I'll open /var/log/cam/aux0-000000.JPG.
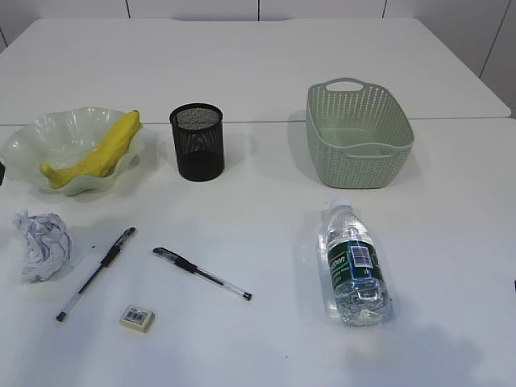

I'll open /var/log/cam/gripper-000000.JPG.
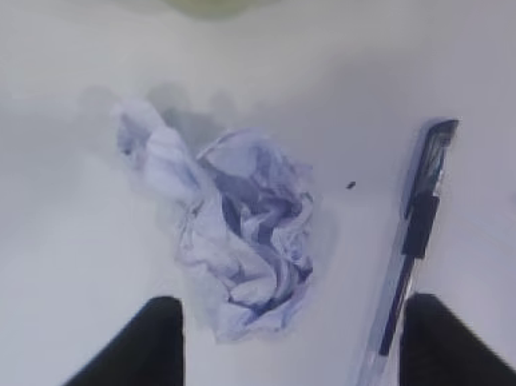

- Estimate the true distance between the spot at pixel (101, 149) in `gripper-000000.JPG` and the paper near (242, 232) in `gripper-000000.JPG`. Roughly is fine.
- about 84 millimetres
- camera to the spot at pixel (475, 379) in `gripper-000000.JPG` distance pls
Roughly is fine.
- about 87 millimetres
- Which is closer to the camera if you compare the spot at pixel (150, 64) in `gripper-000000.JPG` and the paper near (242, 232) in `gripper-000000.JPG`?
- the paper near (242, 232) in `gripper-000000.JPG`
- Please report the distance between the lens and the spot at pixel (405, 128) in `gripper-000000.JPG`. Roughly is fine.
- about 305 millimetres
